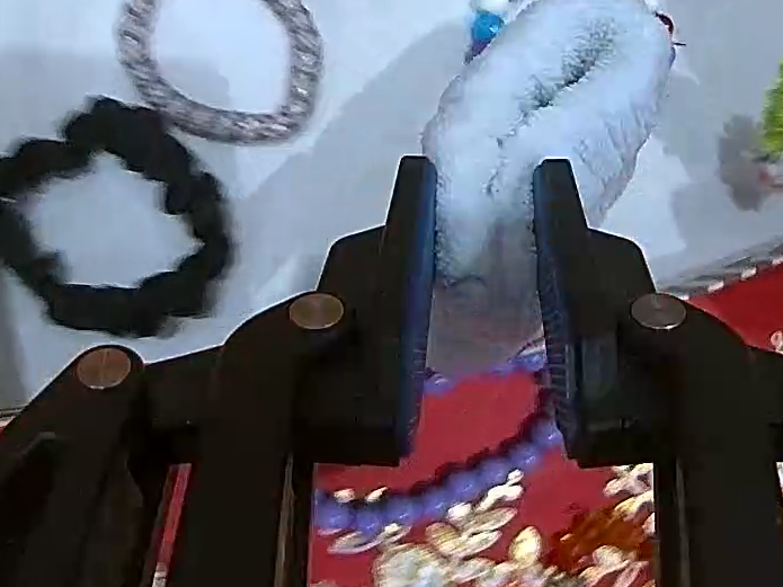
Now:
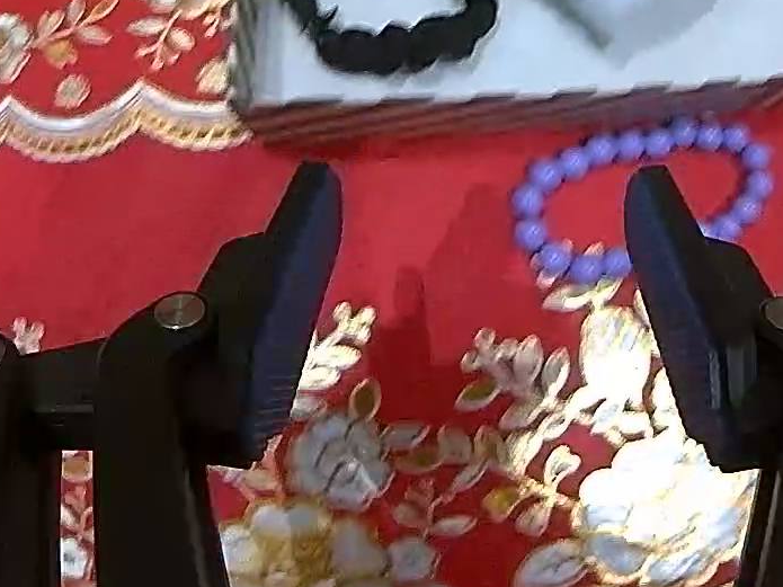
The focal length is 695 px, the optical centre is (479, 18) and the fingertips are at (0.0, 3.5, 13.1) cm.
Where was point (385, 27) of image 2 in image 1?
[106, 286]
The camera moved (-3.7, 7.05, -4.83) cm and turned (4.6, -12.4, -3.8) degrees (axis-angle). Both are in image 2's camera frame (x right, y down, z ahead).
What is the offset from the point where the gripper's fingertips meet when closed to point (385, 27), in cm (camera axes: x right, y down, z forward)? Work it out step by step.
Same point in image 1: (106, 286)
Lens distortion: too large to triangulate
Depth by eye ≈ 20.3 cm
Right of the camera = (x − centre x) × depth / focal length = (385 − 479) × 20.3 / 695 = -2.7 cm
Down from the camera = (y − centre y) × depth / focal length = (27 − 18) × 20.3 / 695 = 0.3 cm
Offset = (right, down, depth) − fingertips = (-2.7, 0.3, 20.3) − (0.0, 3.5, 13.1) = (-2.7, -3.2, 7.2) cm
Would the fingertips close on that exact spot? no
